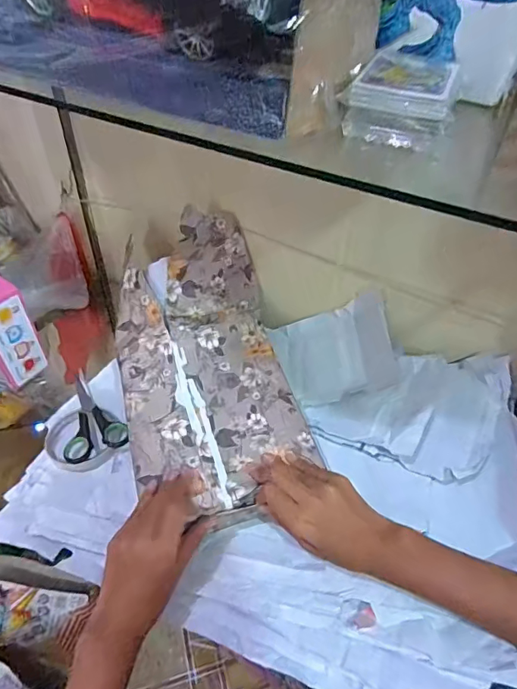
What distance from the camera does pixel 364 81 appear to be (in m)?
0.244

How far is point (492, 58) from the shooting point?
0.270m

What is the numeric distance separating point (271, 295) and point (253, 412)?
0.621ft

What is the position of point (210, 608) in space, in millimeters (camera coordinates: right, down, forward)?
(-45, 250, 448)

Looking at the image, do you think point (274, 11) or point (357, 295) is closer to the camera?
point (274, 11)

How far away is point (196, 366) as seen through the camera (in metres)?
0.549

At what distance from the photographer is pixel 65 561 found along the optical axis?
486 millimetres

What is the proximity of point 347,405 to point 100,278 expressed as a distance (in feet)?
1.556

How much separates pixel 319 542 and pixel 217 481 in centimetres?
11.3

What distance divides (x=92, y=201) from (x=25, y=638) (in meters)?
0.898

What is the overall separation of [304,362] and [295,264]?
129mm

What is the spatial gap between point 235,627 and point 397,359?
13.28 inches

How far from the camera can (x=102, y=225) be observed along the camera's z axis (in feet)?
2.338

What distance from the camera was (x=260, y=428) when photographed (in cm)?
50.8

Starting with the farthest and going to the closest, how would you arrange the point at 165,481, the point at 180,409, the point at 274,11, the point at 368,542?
1. the point at 180,409
2. the point at 165,481
3. the point at 368,542
4. the point at 274,11

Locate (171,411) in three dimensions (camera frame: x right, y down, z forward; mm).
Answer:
(-96, 73, 517)

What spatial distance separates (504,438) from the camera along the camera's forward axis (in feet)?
1.602

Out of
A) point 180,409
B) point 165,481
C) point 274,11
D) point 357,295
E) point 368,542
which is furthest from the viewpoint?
point 357,295

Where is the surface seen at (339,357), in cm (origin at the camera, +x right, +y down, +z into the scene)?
(10.3, 1.6, 60.0)

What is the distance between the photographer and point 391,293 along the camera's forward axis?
55.7 centimetres

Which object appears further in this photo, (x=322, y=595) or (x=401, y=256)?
(x=401, y=256)

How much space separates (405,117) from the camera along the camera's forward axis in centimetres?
23.3

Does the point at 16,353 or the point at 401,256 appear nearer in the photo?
the point at 401,256
